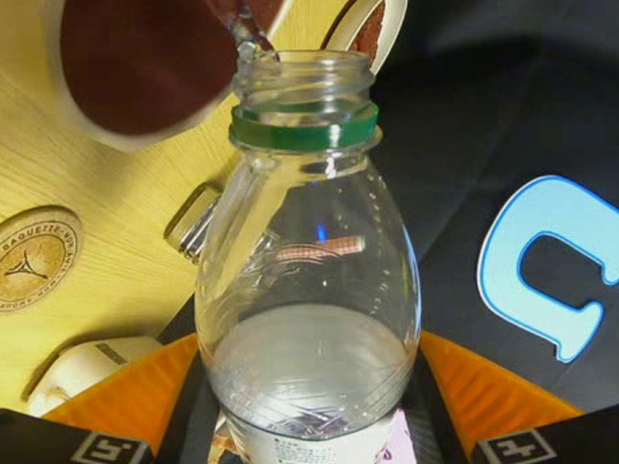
the spot at pixel [509, 33] depth (from camera) (cm)	78.1
which farther the spot at pixel [545, 209] vs the spot at pixel [165, 406]	spot at pixel [545, 209]
distance camera to the spot at pixel [362, 409] (cm)	11.0
point-to-point distance the spot at pixel [165, 406]–the spot at pixel [509, 33] (cm)	97.5
deeper object, the spot at pixel [207, 143] vs the spot at pixel [464, 186]	spot at pixel [464, 186]
the spot at pixel [144, 234] depth from viewpoint (cm)	38.6
measured distance the spot at pixel [362, 409] to the spot at pixel [207, 143] (cm)	34.5
